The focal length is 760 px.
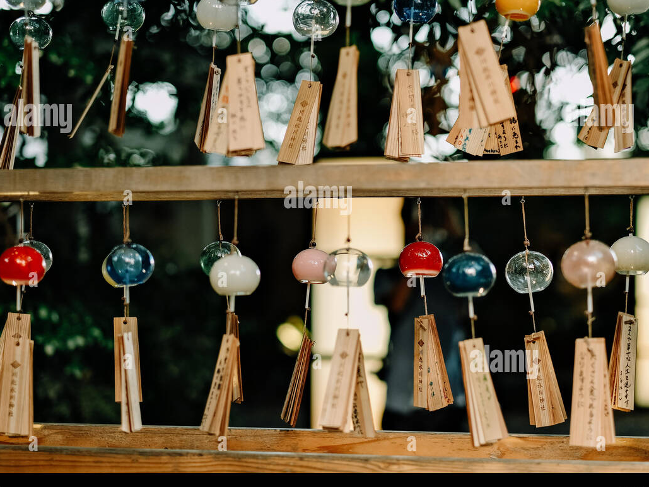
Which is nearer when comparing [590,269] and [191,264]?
[590,269]

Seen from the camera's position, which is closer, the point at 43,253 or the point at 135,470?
the point at 135,470

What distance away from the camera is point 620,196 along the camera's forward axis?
2549mm

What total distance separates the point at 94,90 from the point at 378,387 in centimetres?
144

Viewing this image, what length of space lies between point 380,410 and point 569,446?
0.90 m

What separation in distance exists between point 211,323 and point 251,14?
1.10 metres

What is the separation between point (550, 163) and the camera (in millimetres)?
1417

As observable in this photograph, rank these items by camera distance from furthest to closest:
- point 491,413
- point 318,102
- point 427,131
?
point 427,131, point 318,102, point 491,413

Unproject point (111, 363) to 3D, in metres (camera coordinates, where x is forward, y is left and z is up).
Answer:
(2.74, 0.76, -0.43)

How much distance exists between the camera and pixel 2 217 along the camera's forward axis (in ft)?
8.83

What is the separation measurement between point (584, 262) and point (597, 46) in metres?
0.40

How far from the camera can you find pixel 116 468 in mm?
1509

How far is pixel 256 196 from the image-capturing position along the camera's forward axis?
1.59 meters

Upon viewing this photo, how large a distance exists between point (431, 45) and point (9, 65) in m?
1.45

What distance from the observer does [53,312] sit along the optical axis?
2.70m

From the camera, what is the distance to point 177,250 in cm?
274

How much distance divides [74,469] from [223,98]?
79 cm

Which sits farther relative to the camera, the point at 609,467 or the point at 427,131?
the point at 427,131

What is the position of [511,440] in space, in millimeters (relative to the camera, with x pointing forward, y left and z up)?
(1885, -459, -483)

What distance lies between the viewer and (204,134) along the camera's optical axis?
1.82 metres

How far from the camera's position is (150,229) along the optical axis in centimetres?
274

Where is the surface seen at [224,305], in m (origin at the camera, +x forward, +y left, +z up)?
(2.74, 0.36, -0.22)

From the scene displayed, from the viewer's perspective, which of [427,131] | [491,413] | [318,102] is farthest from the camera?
[427,131]
